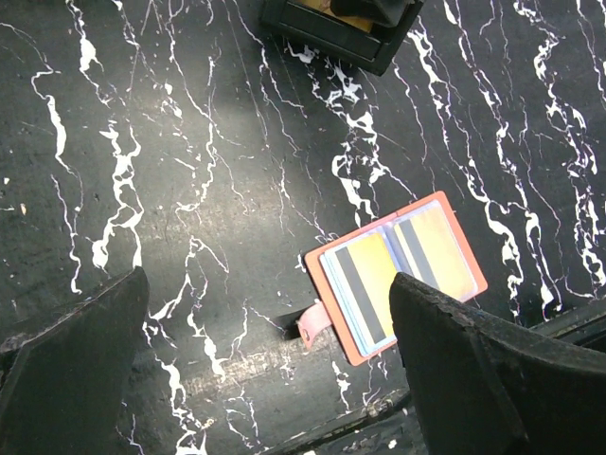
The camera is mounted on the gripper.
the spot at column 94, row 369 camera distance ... 4 in
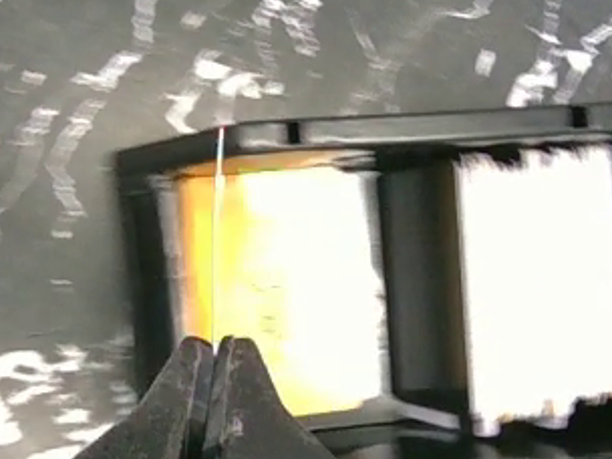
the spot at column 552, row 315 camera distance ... 12 in
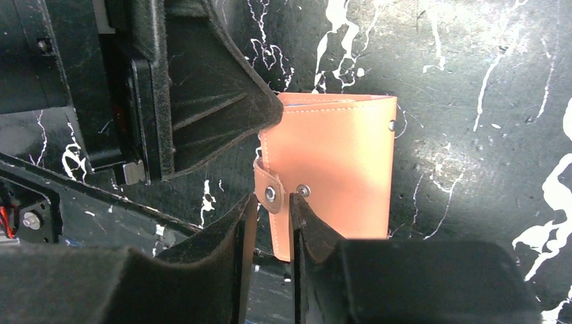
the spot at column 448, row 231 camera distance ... 7 in
